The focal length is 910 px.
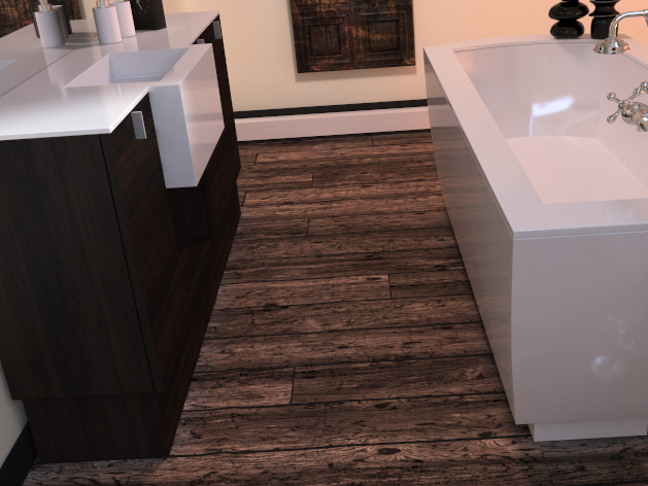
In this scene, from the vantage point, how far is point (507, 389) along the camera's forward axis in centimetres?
218

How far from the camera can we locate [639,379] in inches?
78.5

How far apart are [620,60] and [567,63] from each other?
1.01 ft

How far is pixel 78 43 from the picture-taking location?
2971 mm

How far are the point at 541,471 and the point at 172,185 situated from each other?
1160 mm

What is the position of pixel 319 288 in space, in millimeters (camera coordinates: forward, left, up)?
(3144, 14, -158)

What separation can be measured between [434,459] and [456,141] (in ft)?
3.06

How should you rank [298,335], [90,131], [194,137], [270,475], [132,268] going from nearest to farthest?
[90,131], [132,268], [270,475], [194,137], [298,335]

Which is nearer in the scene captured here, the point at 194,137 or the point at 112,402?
the point at 112,402

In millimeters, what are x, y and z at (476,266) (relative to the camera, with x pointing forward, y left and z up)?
(2473, -415, -63)

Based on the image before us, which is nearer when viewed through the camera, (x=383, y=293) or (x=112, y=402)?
(x=112, y=402)

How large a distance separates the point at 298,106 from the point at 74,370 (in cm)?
321

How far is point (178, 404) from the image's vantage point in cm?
244

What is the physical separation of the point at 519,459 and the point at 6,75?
1.59 metres

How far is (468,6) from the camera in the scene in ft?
16.1

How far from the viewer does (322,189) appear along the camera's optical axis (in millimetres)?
4157

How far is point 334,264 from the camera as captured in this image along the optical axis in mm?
3337

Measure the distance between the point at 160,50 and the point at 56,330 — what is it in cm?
105

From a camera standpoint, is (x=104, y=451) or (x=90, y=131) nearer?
(x=90, y=131)

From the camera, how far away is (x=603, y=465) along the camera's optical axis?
6.90 ft

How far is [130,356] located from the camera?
213 centimetres

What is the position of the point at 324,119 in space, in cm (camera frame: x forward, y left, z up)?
(492, 0, 66)

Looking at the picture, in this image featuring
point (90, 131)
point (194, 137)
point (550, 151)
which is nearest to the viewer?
point (90, 131)
